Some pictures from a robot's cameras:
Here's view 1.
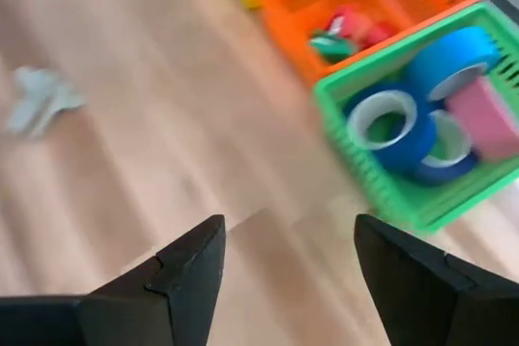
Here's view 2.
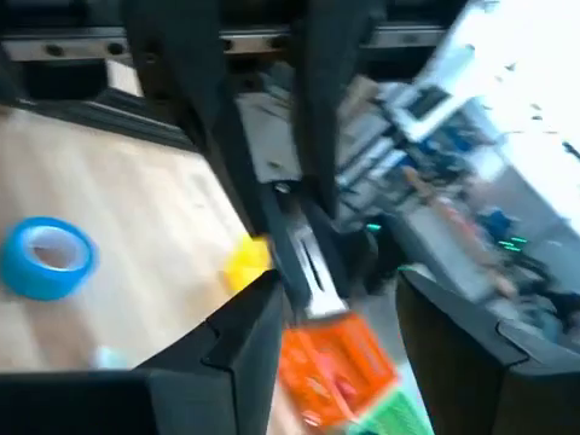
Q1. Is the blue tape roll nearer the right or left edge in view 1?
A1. Right

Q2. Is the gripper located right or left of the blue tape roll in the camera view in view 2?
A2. Right

